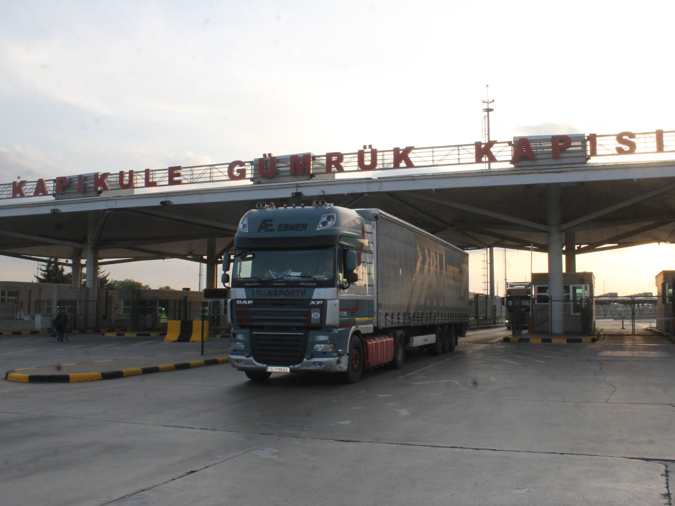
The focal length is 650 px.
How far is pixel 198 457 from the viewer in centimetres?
681

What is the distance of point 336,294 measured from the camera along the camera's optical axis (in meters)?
11.8

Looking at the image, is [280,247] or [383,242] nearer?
[280,247]

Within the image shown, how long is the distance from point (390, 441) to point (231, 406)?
3.49 m

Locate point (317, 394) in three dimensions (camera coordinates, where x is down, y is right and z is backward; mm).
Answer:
(2538, -355, -11642)

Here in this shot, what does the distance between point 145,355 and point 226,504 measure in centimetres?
1633

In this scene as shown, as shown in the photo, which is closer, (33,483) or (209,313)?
(33,483)

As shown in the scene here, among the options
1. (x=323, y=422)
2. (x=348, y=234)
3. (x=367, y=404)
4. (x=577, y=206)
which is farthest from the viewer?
(x=577, y=206)

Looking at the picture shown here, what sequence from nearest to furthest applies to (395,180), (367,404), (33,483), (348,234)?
1. (33,483)
2. (367,404)
3. (348,234)
4. (395,180)

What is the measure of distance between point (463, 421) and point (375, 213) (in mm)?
6177

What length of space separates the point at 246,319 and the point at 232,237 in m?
31.5

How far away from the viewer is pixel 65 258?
5822 cm

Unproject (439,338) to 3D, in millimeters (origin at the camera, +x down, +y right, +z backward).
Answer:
(2713, 3247, -20660)

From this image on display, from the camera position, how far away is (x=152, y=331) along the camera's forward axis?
119ft

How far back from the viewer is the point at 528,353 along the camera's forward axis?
21.5 meters

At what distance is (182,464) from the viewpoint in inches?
256

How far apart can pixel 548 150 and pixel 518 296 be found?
34.8 feet

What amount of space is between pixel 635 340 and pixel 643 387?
57.3ft

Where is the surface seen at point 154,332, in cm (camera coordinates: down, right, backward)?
(438, -1003, -3560)

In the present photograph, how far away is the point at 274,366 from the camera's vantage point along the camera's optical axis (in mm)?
12090

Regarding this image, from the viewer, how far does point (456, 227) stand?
38.7 meters

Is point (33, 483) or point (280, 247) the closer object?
point (33, 483)

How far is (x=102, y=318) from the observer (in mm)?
40649
